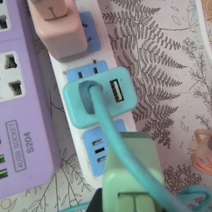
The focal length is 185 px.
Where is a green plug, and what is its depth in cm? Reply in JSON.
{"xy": [117, 181], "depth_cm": 7.4}
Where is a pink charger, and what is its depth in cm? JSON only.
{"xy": [60, 30], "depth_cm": 10.6}
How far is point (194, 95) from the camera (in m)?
0.201
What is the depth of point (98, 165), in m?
0.145
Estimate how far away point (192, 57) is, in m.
0.207
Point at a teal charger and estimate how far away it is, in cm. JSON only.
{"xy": [80, 116], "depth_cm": 10.2}
